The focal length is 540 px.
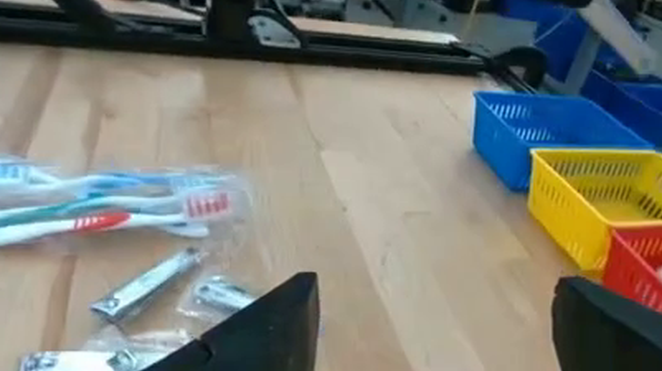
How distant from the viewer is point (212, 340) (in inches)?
2.95

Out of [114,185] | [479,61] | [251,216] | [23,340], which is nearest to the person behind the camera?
[23,340]

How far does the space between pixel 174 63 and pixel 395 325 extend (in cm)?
41.9

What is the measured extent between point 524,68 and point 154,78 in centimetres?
50.2

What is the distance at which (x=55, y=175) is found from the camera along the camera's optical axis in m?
0.374

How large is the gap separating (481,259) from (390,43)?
1.402ft

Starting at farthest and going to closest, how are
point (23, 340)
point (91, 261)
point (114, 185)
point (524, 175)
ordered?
point (524, 175), point (114, 185), point (91, 261), point (23, 340)

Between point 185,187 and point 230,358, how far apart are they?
0.321 m

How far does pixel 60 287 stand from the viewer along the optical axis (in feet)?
1.060

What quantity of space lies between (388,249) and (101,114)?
0.948 ft

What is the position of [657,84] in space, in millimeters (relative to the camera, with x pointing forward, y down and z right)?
(3005, -601, 1944)

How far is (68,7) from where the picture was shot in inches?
23.17

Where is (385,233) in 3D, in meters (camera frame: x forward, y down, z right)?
(0.412, 0.037, 0.043)

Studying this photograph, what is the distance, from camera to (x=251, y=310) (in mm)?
86

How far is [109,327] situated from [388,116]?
0.380m

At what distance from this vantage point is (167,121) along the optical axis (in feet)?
1.657

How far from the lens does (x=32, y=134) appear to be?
45.5 centimetres

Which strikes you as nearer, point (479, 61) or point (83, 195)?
point (83, 195)

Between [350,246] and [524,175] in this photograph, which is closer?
[350,246]

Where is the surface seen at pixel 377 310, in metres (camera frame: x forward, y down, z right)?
(0.342, 0.081, 0.031)

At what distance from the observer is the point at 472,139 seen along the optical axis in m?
0.555

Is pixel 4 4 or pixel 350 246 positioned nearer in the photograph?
pixel 350 246

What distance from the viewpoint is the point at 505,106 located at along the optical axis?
560 mm
